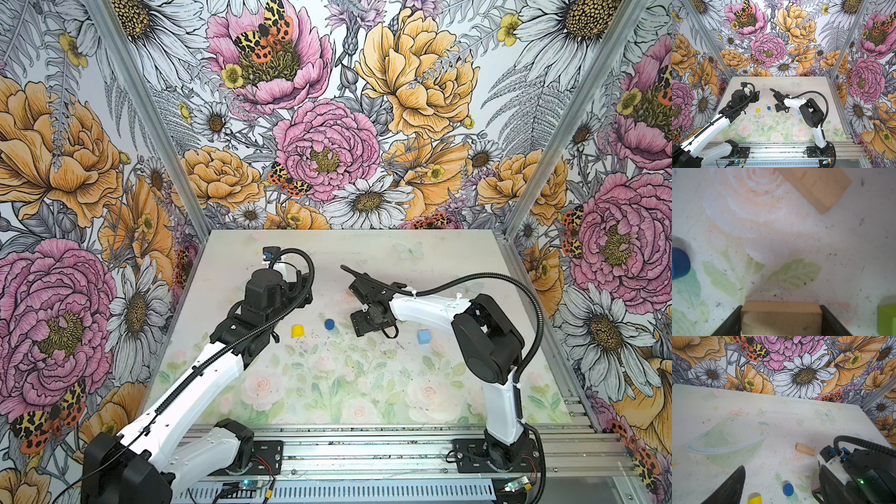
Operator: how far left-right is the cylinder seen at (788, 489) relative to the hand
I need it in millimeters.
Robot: 19 millimetres to the right
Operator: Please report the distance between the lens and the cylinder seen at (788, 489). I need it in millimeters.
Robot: ~282 millimetres
